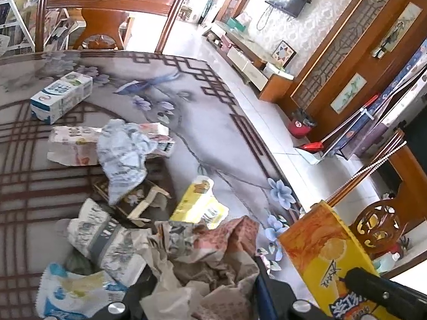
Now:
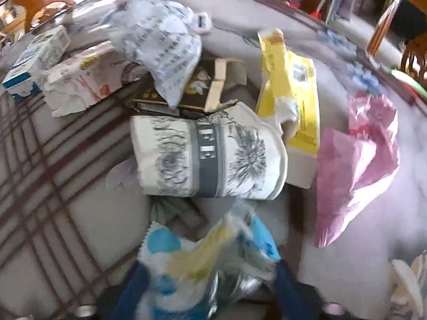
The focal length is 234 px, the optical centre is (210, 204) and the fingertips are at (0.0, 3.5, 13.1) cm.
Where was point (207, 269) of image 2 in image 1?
[87, 292]
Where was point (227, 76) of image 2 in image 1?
[154, 200]
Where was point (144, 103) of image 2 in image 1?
[99, 190]
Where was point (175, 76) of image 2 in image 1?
[119, 189]
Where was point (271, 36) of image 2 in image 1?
[199, 183]
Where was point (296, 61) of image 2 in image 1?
[212, 206]
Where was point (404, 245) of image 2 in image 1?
out of view
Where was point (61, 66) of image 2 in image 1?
[66, 133]
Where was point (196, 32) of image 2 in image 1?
[159, 153]
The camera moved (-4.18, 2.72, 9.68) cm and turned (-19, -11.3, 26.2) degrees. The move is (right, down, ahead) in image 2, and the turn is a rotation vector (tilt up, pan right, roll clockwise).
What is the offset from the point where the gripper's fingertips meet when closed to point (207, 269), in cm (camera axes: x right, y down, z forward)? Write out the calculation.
Same point in image 1: (87, 292)
Lens distortion: too large to triangulate
Depth ~ 10.8 cm
Right of the camera = (x - centre x) * depth / focal length = (207 - 210) * 10.8 / 234 = -0.1 cm
Down from the camera = (y - centre y) * depth / focal length = (269 - 204) * 10.8 / 234 = 3.0 cm
From the fingertips = (right, down, depth) - fingertips = (-0.1, 3.0, 10.8) - (0.0, 3.5, 13.1) = (-0.1, -0.5, -2.3) cm
Between the fingers? yes
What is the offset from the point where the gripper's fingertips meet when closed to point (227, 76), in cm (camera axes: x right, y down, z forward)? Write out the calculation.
Same point in image 1: (154, 200)
Lens distortion: too large to triangulate
Depth ~ 16.2 cm
Right of the camera ~ 1.4 cm
Down from the camera ~ -9.9 cm
From the fingertips = (right, down, depth) - fingertips = (1.4, -9.9, 16.2) - (0.0, 3.5, 13.1) = (1.4, -13.4, 3.1) cm
Between the fingers? no
